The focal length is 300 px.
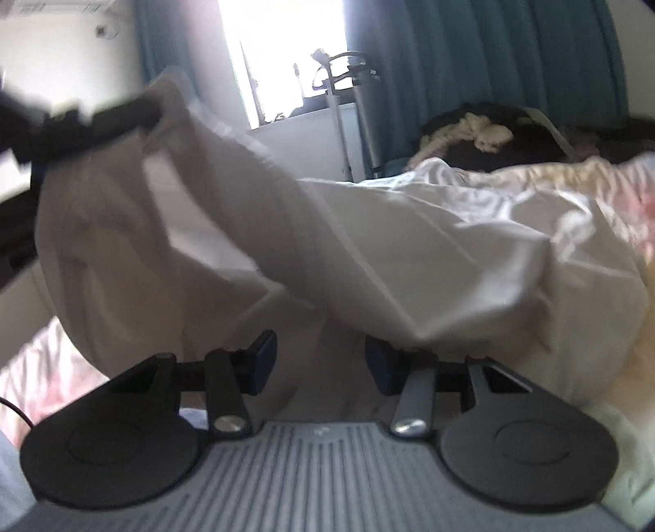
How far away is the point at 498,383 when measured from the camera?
0.241ft

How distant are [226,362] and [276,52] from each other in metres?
1.948

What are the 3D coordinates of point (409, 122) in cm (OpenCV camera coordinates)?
(46.8, -74.5, 142.8)

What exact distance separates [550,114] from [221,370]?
188.3cm

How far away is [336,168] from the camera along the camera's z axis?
4.853 feet

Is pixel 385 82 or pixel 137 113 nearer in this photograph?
pixel 137 113

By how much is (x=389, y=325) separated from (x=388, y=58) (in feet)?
5.215

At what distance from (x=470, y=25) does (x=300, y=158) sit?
1.233m

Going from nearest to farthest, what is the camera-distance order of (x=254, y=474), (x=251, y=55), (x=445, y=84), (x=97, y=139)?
1. (x=254, y=474)
2. (x=97, y=139)
3. (x=445, y=84)
4. (x=251, y=55)

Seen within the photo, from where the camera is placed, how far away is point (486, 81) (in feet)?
3.898

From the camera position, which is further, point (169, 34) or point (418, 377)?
point (169, 34)

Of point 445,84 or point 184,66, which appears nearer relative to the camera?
point 445,84

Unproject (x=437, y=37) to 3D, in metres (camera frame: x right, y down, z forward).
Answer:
(0.597, -1.165, 1.152)

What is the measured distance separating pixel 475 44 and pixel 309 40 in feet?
3.035

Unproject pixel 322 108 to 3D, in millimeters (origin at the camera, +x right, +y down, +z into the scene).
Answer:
(9, -710, 1256)

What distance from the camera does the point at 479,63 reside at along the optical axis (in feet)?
3.785

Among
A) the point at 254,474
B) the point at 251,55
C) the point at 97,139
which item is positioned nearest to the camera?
the point at 254,474

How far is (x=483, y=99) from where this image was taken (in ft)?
4.092

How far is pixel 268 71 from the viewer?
158.4 centimetres

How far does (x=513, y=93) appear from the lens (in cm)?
116.7

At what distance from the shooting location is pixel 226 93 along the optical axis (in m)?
1.622

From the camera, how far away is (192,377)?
0.265 ft

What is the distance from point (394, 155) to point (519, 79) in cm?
85.2
